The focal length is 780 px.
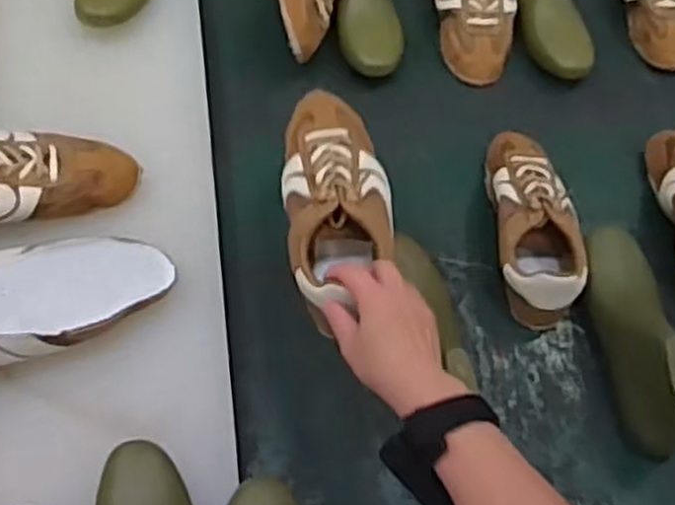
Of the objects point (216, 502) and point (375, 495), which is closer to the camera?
point (216, 502)

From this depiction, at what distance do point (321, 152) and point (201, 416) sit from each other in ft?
0.82

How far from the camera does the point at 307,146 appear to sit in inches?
26.94

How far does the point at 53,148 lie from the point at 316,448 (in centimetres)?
37.3

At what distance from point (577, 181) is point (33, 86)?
60.3 centimetres

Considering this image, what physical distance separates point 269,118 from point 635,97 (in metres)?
0.43

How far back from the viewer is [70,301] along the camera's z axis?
0.64 m

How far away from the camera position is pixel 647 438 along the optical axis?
730 mm

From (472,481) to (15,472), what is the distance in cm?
35.3

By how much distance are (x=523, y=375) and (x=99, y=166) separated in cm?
45.2

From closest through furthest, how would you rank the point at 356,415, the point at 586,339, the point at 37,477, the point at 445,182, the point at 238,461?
the point at 37,477 → the point at 238,461 → the point at 356,415 → the point at 586,339 → the point at 445,182

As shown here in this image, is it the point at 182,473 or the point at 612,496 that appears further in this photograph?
the point at 612,496

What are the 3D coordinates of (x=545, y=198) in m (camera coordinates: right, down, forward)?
(0.203, -0.052, 0.793)

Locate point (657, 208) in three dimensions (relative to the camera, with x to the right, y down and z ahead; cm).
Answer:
(34.5, -4.6, 88.3)

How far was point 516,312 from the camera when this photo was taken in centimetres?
80.5

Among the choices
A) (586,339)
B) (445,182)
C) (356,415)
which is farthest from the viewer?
(445,182)

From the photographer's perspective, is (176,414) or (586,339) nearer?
(176,414)

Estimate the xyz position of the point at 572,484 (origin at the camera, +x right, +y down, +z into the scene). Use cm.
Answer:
(21.3, 21.2, 71.8)

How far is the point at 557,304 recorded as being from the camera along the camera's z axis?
0.75m

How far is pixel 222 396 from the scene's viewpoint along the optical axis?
0.67m

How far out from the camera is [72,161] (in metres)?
0.72

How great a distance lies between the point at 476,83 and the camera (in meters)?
0.95

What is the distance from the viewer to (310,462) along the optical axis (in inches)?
27.25
